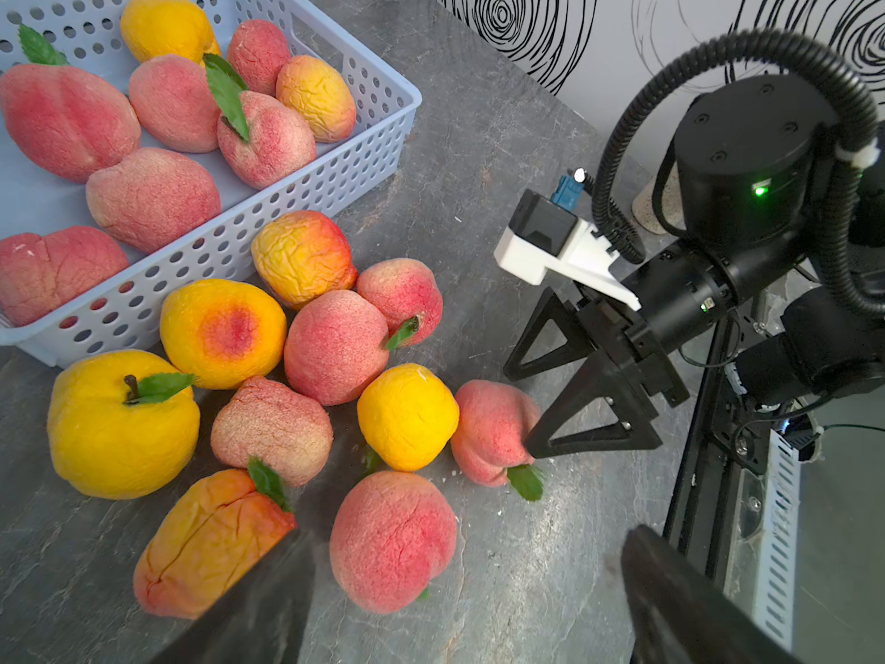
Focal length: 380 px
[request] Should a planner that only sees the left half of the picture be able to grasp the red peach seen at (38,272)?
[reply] yes
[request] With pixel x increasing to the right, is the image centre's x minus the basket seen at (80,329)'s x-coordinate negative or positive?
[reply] positive
